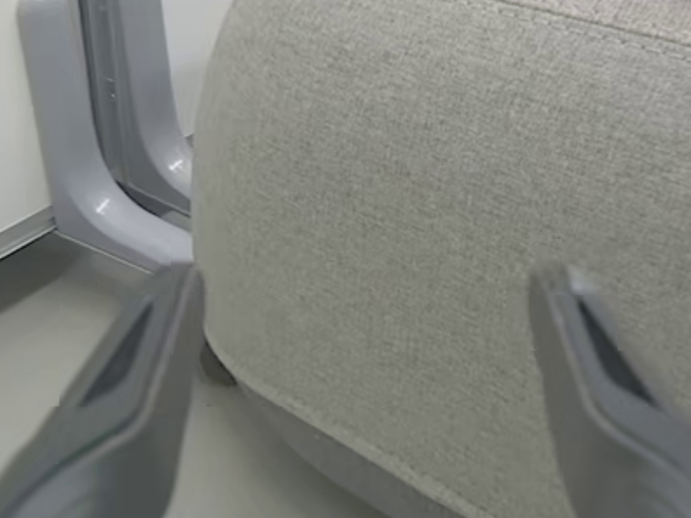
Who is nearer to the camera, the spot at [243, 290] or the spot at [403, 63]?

The spot at [403, 63], by the look of it.

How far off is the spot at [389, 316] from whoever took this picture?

Its depth is about 35.5 cm.

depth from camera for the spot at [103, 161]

Looks like 68.6 cm.

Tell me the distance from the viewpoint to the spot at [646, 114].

Maybe 26.5 cm.

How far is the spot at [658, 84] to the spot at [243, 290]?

Estimated: 22.3 cm.

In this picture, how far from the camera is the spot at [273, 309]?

I'd estimate 40.4 cm.

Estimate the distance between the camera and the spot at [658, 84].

Depth: 26.5 cm.

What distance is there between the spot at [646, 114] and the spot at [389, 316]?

Straight line: 13.7 cm.

